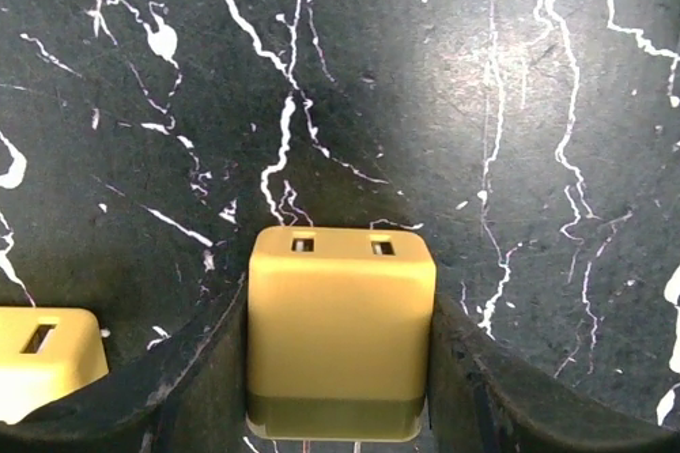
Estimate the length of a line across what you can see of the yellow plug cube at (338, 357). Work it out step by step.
True size ≈ 4.8 cm
Edges: (336, 439), (343, 228)
Size in pixels = √((343 - 336)² + (439 - 228)²) = 211 px
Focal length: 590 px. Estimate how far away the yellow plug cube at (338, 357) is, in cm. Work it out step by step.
Distance = focal length × true size / size in pixels = 590 × 4.8 / 211 = 13.4 cm
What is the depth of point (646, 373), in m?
0.179
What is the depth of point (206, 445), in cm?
9.4
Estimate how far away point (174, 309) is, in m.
0.156
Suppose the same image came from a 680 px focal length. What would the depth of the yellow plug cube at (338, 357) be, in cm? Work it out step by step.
Distance = focal length × true size / size in pixels = 680 × 4.8 / 211 = 15.5 cm
